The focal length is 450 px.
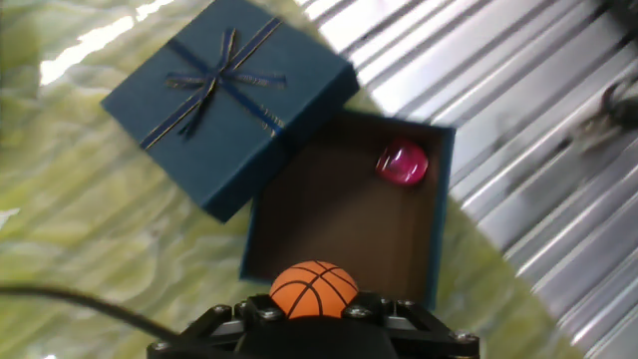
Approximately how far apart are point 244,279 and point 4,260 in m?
0.217

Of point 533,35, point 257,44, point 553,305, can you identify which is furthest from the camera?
point 533,35

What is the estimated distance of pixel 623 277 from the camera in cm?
41.5

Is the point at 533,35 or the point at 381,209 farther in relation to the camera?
the point at 533,35

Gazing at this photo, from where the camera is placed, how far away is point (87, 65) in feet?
1.309

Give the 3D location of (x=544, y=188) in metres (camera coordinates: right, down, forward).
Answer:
(0.206, 0.012, 0.420)

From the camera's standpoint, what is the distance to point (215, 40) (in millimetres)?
359

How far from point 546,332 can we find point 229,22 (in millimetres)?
382

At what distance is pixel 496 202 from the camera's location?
1.362 ft

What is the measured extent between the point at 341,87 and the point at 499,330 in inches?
10.14

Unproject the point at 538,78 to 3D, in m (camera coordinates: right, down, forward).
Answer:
(0.207, -0.093, 0.433)

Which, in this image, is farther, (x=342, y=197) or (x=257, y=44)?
(x=342, y=197)

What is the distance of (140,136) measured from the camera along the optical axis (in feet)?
1.109

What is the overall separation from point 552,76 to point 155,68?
0.363 meters

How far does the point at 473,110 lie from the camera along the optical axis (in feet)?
1.391

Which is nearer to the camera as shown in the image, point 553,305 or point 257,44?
point 257,44

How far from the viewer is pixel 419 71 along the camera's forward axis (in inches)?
16.71

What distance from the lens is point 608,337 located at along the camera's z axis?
408 millimetres

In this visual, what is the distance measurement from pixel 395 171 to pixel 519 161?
0.405 ft

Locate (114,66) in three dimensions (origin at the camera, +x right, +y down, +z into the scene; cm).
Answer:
(-18.5, -9.7, 40.1)

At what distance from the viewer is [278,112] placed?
0.315m

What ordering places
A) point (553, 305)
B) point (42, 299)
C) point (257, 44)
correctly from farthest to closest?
point (553, 305), point (42, 299), point (257, 44)

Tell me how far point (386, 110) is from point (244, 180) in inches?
6.59
